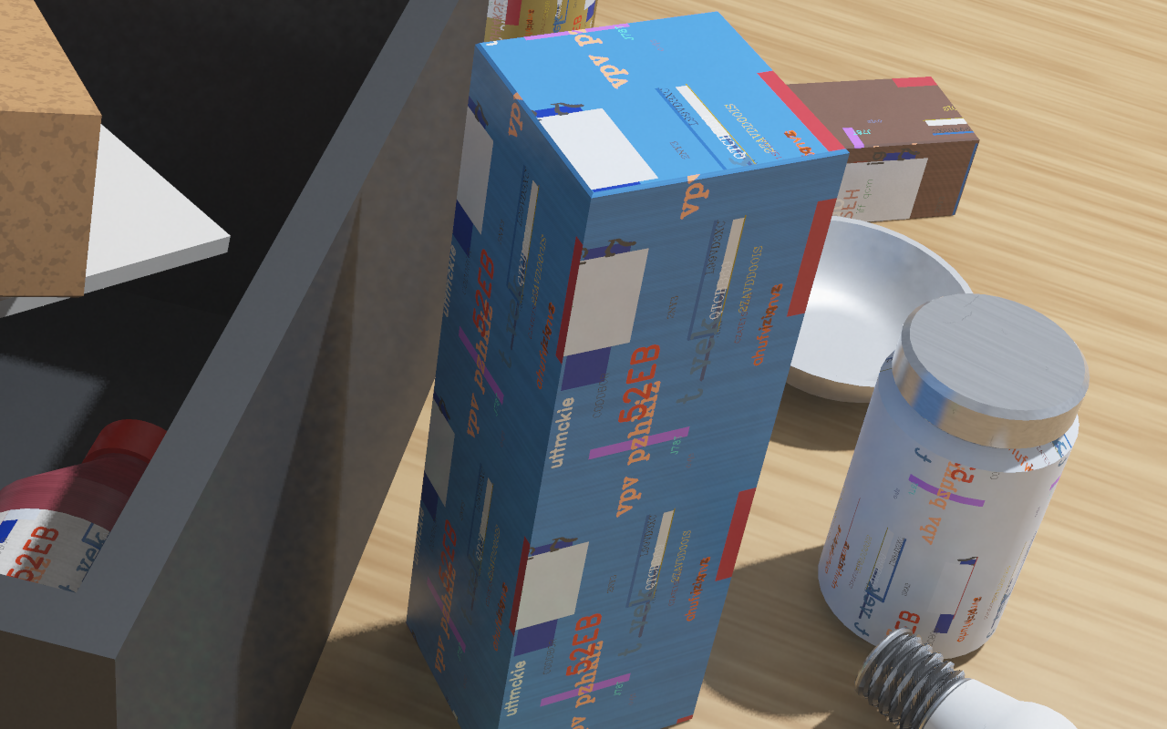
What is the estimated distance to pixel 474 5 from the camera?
568 mm

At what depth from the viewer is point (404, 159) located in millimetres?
515

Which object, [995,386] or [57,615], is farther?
[995,386]

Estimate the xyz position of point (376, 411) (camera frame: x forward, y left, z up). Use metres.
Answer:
(0.567, 0.061, -0.014)

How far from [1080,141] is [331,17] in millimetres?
397

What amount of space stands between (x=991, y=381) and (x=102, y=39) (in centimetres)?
29.9

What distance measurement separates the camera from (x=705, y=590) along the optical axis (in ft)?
1.75

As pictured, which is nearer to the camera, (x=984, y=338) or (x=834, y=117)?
(x=984, y=338)

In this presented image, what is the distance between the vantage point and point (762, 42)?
0.88 metres

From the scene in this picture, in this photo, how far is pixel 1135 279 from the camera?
0.78m

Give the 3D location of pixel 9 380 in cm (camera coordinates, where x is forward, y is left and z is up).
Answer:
(64.0, 19.1, -0.5)

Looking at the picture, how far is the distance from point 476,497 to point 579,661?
0.184 ft

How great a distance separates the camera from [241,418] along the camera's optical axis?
401 mm

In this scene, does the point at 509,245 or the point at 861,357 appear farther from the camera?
the point at 861,357

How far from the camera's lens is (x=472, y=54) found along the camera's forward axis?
587 millimetres

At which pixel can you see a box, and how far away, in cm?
(610,365), 45.2 cm

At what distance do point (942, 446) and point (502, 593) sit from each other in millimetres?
135

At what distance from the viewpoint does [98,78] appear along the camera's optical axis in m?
0.63
